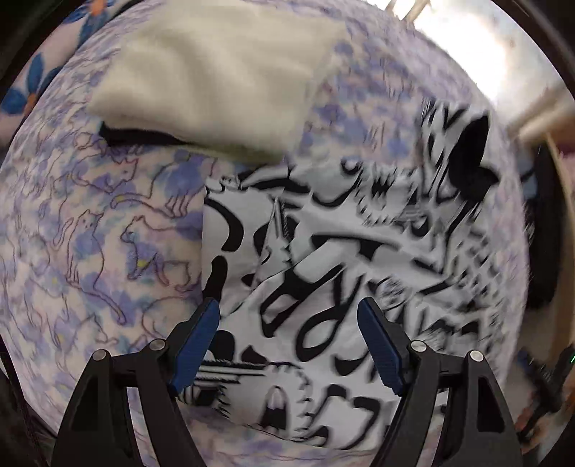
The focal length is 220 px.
Report the depth value at pixel x=267, y=298. I need it in millimetres. Format: JSON

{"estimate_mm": 207}

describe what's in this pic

A black and white patterned garment lies spread out near a folded cream cloth, with dark gripper fingers at the bottom of the view.

camera to pixel x=136, y=170 distance pls
I need it in millimetres. Format: JSON

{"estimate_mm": 205}

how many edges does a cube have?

12 edges

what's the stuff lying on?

It's on a patterned fabric, like a bedsheet, in blue, beige and white.

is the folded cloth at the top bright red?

no, it's cream

More than 300 millimetres between the camera and the folded cream cloth @ x=216, y=83? Format: JSON

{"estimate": false}

